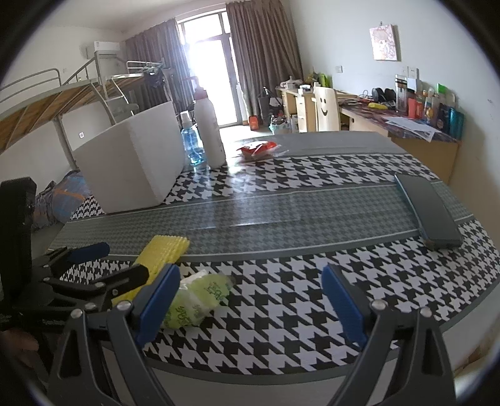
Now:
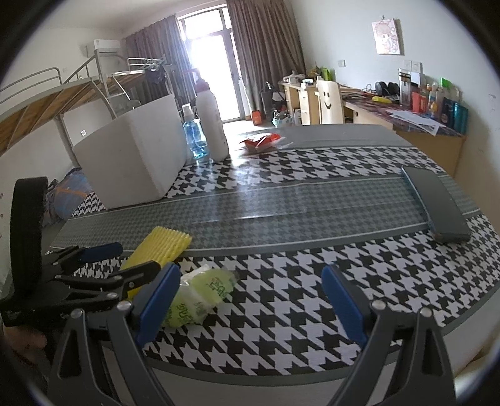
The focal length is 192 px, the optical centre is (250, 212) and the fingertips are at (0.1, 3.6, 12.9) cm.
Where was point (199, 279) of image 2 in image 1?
[197, 283]
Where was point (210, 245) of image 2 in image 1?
[207, 251]
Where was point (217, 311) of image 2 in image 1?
[213, 314]
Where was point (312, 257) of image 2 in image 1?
[304, 263]
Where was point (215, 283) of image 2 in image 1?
[212, 287]
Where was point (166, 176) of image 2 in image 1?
[164, 183]
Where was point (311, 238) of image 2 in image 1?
[304, 244]
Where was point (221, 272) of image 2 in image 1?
[218, 277]
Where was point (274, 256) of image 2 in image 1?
[269, 262]
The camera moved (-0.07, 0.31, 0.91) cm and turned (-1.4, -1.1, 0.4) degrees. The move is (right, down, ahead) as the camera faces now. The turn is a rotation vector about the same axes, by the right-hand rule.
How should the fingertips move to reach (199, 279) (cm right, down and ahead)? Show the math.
In image 1: (197, 283)
Lens distortion: small
Corrected for the turn = (197, 283) rotated by (1.4, 1.1, -0.4) degrees = (202, 278)
Shift in x = 202 − 199 = 3 px, too small to triangulate
Depth by eye ≈ 14.3 cm
Right of the camera ≈ -4.1 cm
Down from the camera ≈ 5.3 cm
From the fingertips = (right, down, depth) − fingertips = (-4.1, 5.3, 14.3) − (0.1, 3.6, 12.9) = (-4.2, 1.7, 1.4) cm
If I closed now, would that point be between the fingertips? no
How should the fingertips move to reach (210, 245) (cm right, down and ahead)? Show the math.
In image 1: (207, 251)
Lens distortion: small
Corrected for the turn = (207, 251) rotated by (1.4, 1.1, -0.4) degrees = (211, 246)
Shift in x = 211 − 210 = 1 px, too small to triangulate
Depth by eye ≈ 20.8 cm
Right of the camera = (x − centre x) × depth / focal length = (210 − 250) × 20.8 / 192 = -4.3 cm
Down from the camera = (y − centre y) × depth / focal length = (245 − 212) × 20.8 / 192 = 3.6 cm
From the fingertips = (right, down, depth) − fingertips = (-4.3, 3.6, 20.8) − (0.1, 3.6, 12.9) = (-4.4, 0.0, 7.9) cm
If I closed now, would that point be between the fingertips? no
